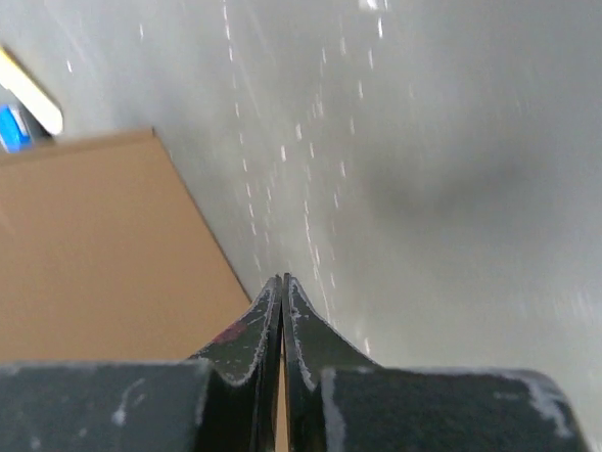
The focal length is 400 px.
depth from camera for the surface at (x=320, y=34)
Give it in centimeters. roughly 17.1 centimeters
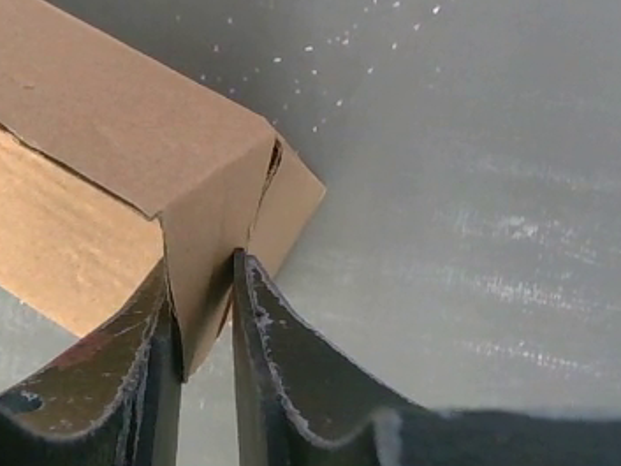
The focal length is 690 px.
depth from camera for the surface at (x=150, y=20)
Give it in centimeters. roughly 33.3 centimeters
